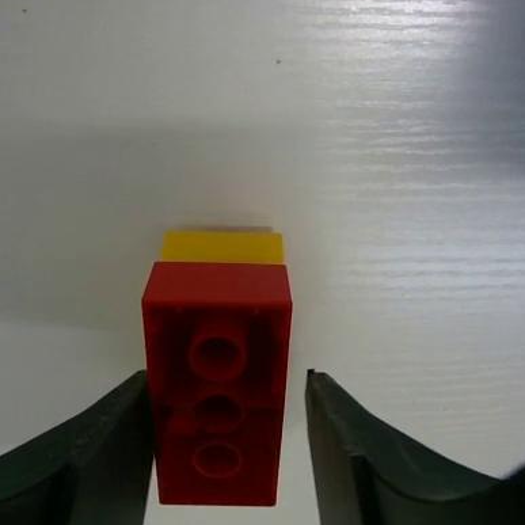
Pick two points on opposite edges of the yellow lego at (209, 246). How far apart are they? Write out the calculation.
Real size ~ 3.1 cm
Endpoints: (163, 246), (282, 246)
Apparent size = 282 - 163 = 119 px
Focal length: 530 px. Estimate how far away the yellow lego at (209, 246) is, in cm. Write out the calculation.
Depth = focal length * real size / apparent size = 530 * 3.1 / 119 = 13.8 cm
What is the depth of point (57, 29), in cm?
12.2
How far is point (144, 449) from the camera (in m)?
0.13
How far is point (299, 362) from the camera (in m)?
0.17
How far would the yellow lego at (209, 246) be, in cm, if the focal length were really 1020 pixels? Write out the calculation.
Depth = focal length * real size / apparent size = 1020 * 3.1 / 119 = 26.6 cm
